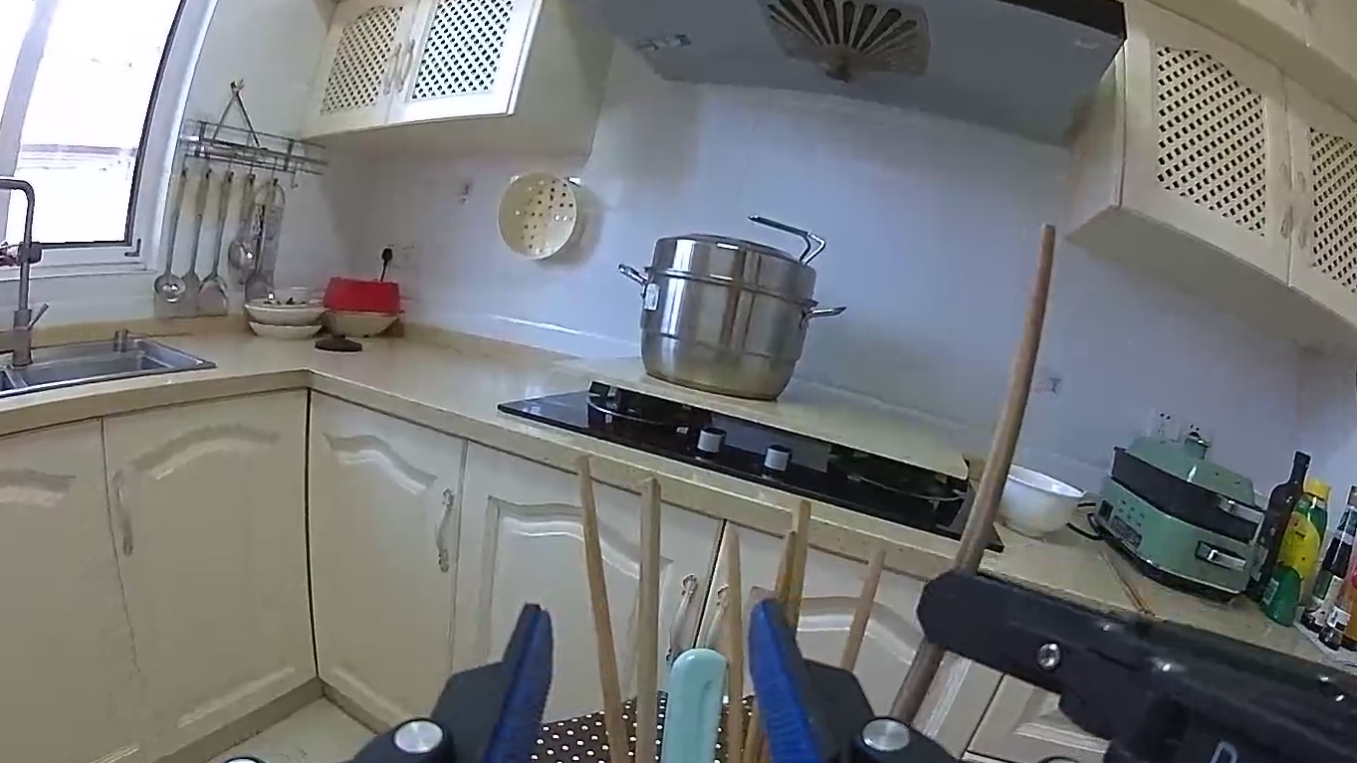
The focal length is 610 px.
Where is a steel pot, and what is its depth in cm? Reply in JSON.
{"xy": [727, 309], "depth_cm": 88.5}
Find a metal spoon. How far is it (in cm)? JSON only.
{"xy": [168, 286], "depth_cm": 106.5}
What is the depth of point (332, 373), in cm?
98.6
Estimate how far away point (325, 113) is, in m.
1.217
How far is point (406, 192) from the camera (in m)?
1.506
